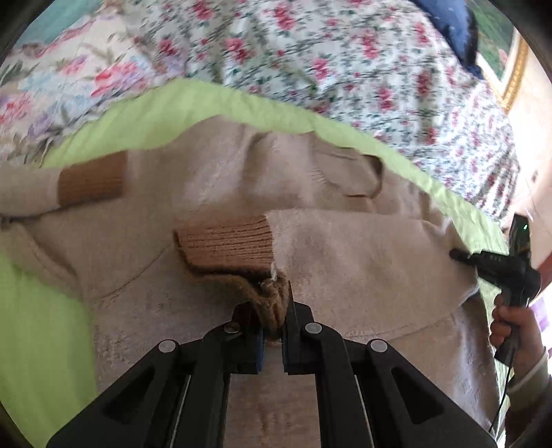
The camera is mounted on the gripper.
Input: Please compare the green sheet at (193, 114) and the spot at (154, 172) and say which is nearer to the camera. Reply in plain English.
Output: That would be the spot at (154, 172).
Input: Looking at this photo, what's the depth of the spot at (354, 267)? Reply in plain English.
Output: Looks like 16.0 cm.
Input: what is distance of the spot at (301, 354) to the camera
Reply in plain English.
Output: About 6.6 cm.
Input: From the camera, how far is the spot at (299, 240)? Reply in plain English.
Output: Roughly 15.4 cm from the viewpoint.
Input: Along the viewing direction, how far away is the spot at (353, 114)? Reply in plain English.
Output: The camera is 35.4 cm from the spot at (353, 114).
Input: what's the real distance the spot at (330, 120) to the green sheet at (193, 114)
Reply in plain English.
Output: Best guess: 23.8 cm.
